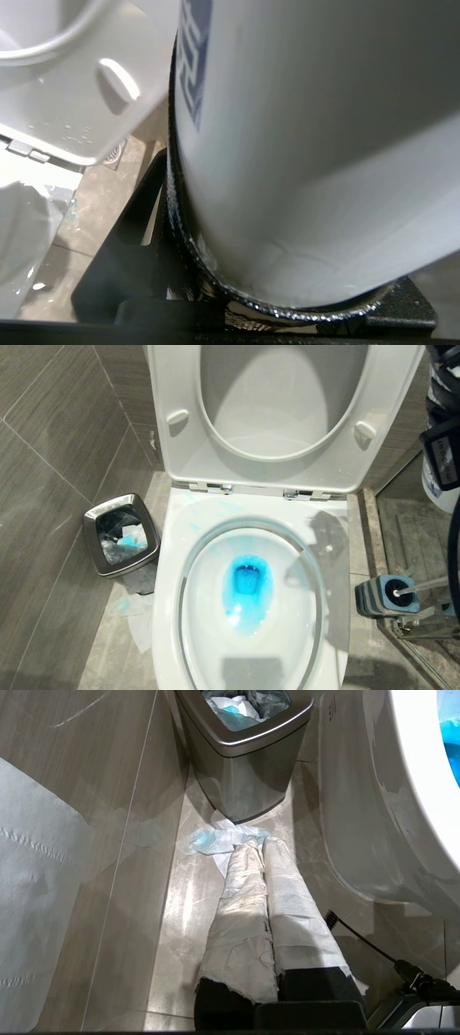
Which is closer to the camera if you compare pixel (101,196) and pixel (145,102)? Pixel (145,102).
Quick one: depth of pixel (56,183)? Around 36.7 cm.
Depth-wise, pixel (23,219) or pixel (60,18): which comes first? Pixel (60,18).
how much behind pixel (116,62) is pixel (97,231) Around 58.1 cm.
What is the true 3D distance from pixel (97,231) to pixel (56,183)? Around 49.3 cm.
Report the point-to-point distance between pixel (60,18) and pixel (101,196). Around 69.6 cm.
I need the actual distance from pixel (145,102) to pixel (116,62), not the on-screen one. Around 4.6 cm.
